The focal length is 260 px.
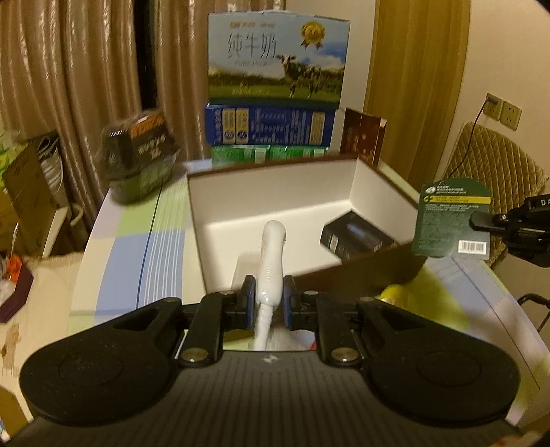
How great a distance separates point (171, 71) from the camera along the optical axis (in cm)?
113.0

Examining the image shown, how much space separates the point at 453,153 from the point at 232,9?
1.279m

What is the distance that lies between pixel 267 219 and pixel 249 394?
1.509ft

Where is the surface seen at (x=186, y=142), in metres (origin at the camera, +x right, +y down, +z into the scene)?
(-0.498, -0.459, 1.406)

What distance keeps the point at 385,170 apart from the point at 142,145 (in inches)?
25.77

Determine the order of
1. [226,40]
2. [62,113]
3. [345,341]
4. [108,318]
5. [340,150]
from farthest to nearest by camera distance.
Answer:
1. [62,113]
2. [340,150]
3. [226,40]
4. [108,318]
5. [345,341]

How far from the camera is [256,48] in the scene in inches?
16.22

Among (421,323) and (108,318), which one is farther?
(108,318)

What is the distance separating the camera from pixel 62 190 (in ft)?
3.602

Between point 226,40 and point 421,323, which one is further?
point 226,40

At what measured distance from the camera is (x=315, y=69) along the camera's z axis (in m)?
0.441

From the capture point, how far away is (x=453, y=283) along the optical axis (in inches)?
15.26

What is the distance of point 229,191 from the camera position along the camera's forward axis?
45.3 centimetres

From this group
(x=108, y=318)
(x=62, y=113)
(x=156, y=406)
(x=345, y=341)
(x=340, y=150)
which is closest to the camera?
(x=156, y=406)

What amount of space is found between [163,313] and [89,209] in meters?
1.721

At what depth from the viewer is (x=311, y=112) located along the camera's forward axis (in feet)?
1.661

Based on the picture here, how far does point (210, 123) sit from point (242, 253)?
288 mm

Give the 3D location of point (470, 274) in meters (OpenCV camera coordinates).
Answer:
(0.409, 0.109, 0.402)

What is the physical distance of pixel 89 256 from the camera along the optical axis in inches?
15.55

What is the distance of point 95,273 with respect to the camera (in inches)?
14.57

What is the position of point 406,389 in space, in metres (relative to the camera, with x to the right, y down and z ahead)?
(0.031, 0.038, 0.043)

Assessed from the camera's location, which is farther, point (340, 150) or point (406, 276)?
point (340, 150)

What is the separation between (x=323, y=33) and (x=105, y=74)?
4.101 ft
